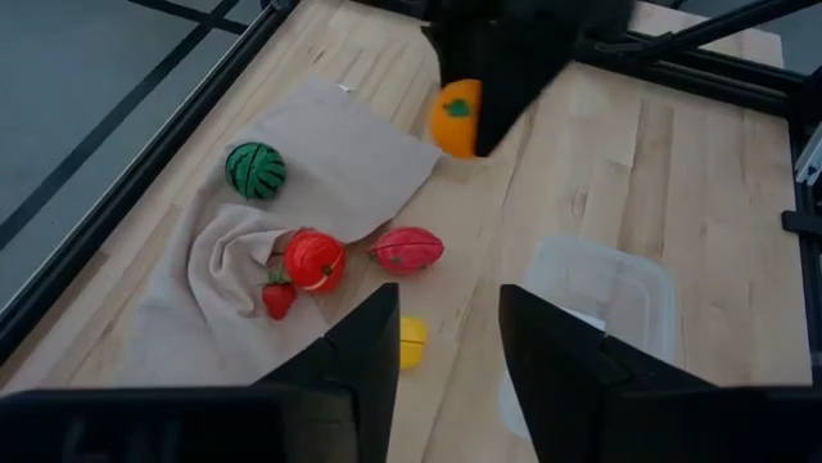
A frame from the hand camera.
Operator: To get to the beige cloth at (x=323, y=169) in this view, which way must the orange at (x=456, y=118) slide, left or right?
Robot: left
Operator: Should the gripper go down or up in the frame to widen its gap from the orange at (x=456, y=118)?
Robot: down
